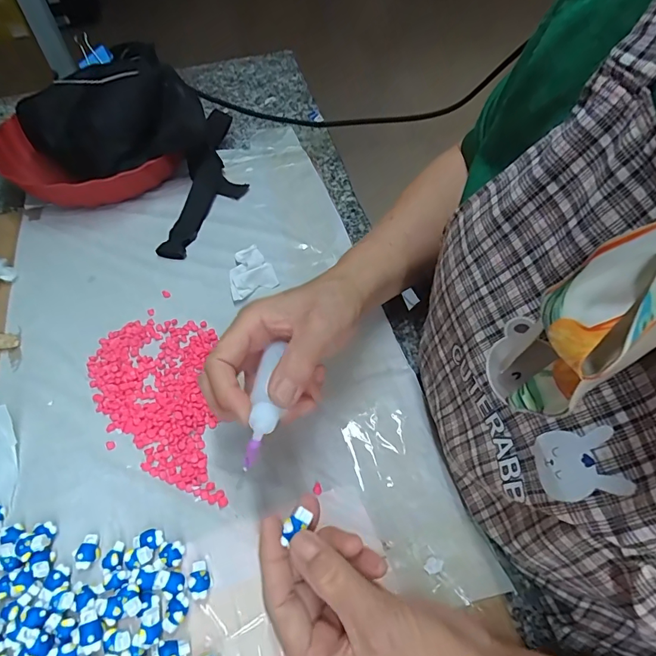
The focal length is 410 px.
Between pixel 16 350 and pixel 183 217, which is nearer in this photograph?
pixel 16 350

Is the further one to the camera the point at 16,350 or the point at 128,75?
the point at 128,75

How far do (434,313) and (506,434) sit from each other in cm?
9.5

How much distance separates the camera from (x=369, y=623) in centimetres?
17.6

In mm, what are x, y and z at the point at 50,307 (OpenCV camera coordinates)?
(-282, -20, 387)

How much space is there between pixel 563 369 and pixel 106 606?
0.981 feet

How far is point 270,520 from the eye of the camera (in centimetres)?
22.1

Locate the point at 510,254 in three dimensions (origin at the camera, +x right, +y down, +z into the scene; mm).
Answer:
(100, -40, 242)

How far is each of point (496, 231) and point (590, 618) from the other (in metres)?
0.238

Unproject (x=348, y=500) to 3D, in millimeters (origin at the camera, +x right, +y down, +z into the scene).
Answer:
(13, 125, 290)

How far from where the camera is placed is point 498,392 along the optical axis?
23.5cm

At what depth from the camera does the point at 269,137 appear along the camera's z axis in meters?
0.582

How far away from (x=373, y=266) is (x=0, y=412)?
1.037 feet

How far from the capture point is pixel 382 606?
0.181 meters

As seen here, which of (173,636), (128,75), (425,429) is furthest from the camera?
(128,75)

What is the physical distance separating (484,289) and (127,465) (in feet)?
0.923

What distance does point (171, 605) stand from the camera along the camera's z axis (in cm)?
23.9

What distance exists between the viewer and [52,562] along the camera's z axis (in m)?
0.252

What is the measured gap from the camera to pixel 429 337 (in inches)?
11.88

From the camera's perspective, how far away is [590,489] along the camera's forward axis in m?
0.192

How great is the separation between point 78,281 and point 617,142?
447 millimetres

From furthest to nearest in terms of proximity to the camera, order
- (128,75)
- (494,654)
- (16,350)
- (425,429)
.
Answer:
(128,75), (16,350), (425,429), (494,654)

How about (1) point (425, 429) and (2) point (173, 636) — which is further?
(1) point (425, 429)
